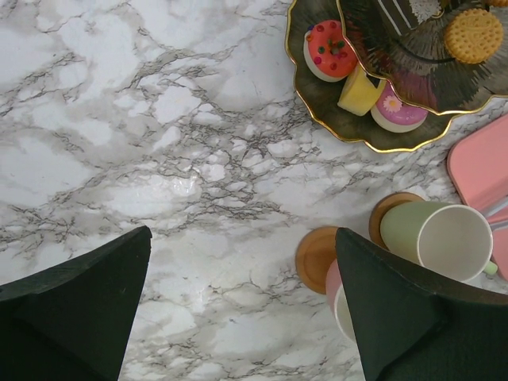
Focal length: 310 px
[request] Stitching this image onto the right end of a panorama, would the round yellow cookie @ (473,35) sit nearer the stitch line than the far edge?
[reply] No
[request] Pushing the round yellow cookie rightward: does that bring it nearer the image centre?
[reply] No
